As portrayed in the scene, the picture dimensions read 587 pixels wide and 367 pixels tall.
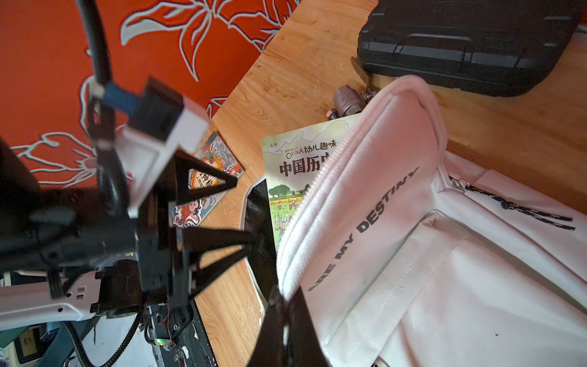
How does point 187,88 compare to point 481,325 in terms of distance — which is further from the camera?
point 187,88

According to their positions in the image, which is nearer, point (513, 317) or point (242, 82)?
point (513, 317)

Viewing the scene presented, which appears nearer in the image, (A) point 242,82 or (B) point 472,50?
(B) point 472,50

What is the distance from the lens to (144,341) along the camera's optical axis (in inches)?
18.33

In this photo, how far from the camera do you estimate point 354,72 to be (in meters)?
0.416

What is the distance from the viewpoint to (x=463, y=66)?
275mm

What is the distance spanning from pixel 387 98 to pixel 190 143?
13.3 cm

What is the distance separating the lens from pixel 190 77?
0.554m

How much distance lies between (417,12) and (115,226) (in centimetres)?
45.7

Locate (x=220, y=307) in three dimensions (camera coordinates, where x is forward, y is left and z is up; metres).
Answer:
(0.403, 0.130, -0.240)

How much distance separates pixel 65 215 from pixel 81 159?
0.506 m

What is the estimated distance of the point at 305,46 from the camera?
1.655ft

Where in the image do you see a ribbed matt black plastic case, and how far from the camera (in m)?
(460, 41), 0.273 m

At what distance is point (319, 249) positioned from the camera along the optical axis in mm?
89

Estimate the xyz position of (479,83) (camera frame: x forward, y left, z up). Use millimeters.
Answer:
(279, -262, 120)

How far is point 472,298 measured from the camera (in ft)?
0.718

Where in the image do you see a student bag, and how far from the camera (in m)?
[413,270], 0.245 m

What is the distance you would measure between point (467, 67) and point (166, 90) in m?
0.357

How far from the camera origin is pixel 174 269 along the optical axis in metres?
0.157
